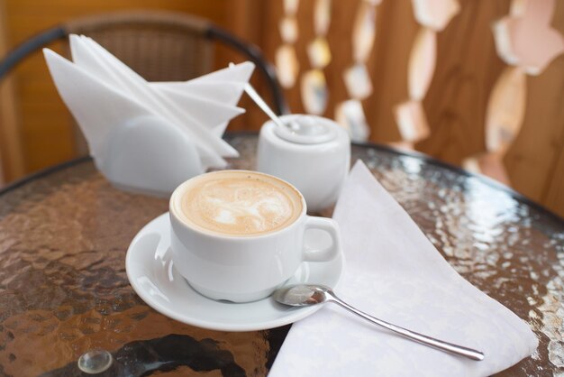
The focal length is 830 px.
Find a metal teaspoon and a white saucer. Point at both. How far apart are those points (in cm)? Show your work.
Metal teaspoon: pixel (328, 295), depth ≈ 58.0 cm
White saucer: pixel (199, 307), depth ≈ 57.4 cm
Difference across the image ≈ 9.0 cm
Depth difference = 58.0 − 57.4 = 0.6 cm
Total distance = √(difference across the image² + depth difference²) = √(9.0² + 0.6²) = 9.0 cm
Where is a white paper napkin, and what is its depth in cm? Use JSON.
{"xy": [148, 117], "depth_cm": 68.4}
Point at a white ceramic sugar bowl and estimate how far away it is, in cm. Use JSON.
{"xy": [307, 157], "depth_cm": 68.1}
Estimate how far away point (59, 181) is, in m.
0.764
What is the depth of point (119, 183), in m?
0.735
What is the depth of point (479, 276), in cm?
65.2
